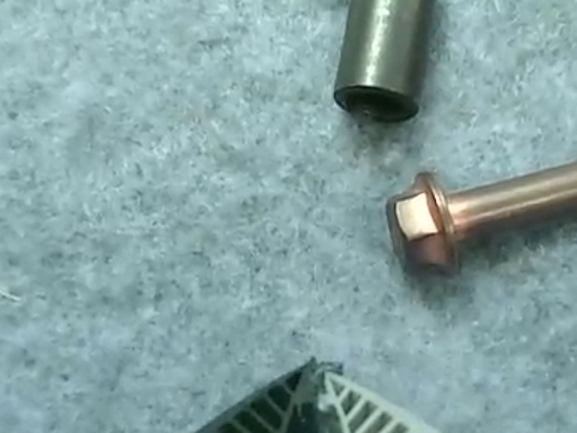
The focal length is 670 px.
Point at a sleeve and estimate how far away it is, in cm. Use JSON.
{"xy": [390, 23], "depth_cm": 13.3}
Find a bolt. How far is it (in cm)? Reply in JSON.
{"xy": [562, 191], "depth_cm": 13.3}
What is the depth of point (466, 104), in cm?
14.5
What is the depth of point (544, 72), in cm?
14.5
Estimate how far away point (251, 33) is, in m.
0.15
